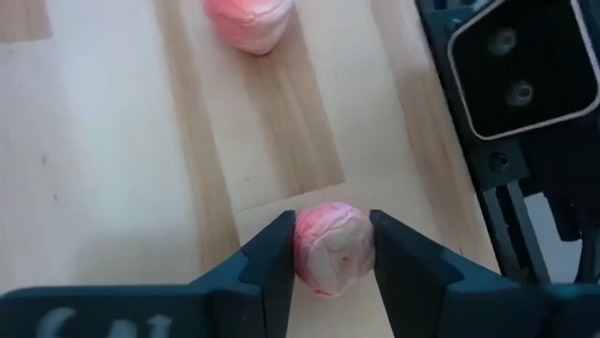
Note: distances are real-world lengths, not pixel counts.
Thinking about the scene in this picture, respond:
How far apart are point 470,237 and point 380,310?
4.8 cm

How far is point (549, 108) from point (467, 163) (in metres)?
0.04

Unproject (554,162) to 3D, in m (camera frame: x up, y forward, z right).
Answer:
(0.003, 0.101, 0.085)

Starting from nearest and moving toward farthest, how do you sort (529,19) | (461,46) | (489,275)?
(489,275)
(529,19)
(461,46)

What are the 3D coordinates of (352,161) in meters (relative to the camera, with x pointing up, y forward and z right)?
(0.004, 0.118, 0.019)

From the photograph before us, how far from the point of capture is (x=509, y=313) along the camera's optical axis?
0.04 m

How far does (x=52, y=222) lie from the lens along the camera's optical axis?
98mm

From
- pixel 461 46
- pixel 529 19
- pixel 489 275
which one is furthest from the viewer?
pixel 461 46

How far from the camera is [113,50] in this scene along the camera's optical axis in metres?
0.11

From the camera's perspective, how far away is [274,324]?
2.73 inches

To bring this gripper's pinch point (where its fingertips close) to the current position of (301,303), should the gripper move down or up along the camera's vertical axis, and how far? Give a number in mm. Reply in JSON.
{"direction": "down", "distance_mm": 28}

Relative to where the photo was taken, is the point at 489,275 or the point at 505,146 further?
the point at 505,146

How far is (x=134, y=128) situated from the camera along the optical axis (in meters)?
0.10

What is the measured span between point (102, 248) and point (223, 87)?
2.70 inches

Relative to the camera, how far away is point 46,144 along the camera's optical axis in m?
0.10

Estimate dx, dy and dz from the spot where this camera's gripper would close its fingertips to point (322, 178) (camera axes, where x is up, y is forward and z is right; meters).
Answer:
(0.017, 0.005, -0.003)

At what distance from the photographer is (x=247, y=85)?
11.4cm

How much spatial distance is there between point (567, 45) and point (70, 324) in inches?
4.91

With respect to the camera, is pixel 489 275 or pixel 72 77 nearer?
pixel 489 275

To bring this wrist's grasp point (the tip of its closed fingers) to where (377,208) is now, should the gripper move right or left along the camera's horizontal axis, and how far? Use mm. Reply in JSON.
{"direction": "right", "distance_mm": 19}

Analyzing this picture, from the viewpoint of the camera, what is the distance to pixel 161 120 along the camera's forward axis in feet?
0.35

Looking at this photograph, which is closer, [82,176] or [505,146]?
[82,176]

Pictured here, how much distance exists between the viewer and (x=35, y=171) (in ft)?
0.32

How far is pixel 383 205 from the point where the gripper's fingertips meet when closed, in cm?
2.4

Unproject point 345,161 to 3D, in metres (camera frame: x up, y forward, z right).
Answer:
(0.004, 0.117, 0.016)

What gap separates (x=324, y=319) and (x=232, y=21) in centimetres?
10.7

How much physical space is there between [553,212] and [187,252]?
0.13 metres
